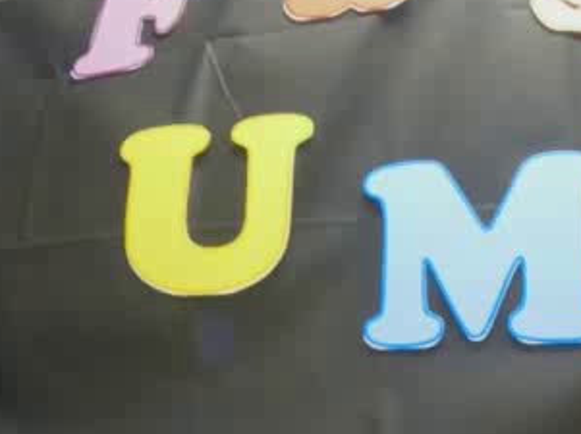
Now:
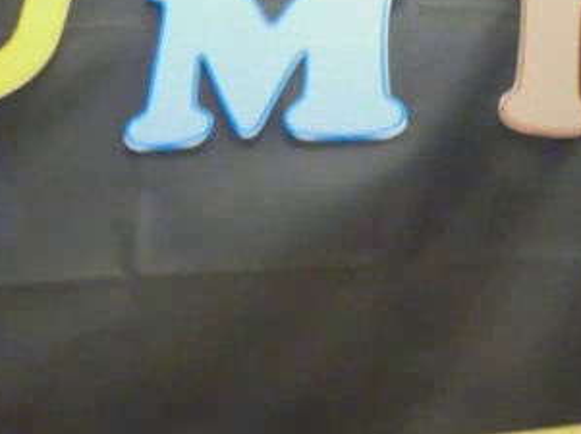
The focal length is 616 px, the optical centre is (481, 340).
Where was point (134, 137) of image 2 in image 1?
[373, 337]
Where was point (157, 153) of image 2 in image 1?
[395, 352]
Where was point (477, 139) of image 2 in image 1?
out of view
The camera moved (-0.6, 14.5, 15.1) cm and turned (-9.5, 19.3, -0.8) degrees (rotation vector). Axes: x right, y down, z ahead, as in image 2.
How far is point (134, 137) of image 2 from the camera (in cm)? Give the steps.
Match in image 1: (373, 337)
Lens distortion: too large to triangulate
Depth by eye: about 68.4 cm
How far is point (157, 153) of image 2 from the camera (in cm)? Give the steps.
Match in image 1: (395, 352)
Lens distortion: too large to triangulate
Depth by eye: about 69.0 cm
